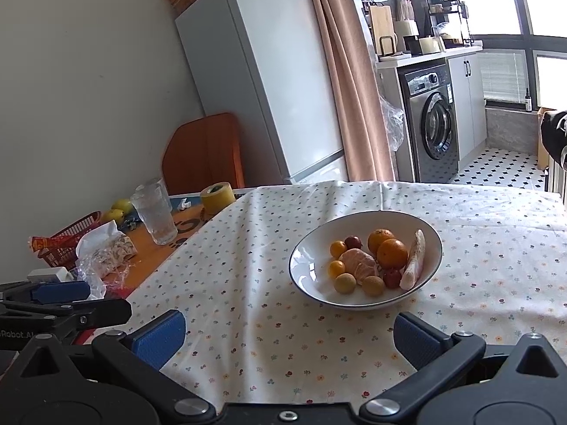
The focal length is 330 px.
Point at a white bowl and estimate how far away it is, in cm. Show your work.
Pixel: (311, 259)
Edges: (290, 275), (441, 246)
Span in pixels = √((441 - 290)² + (275 - 246)²) = 154 px
Actual span ≈ 20.2 cm
Depth = focal length × actual span / span in pixels = 330 × 20.2 / 154 = 43.3 cm
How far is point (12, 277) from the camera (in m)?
1.046
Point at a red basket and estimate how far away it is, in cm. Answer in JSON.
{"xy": [63, 255], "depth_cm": 74.6}
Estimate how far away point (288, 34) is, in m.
1.099
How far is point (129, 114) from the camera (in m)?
1.293
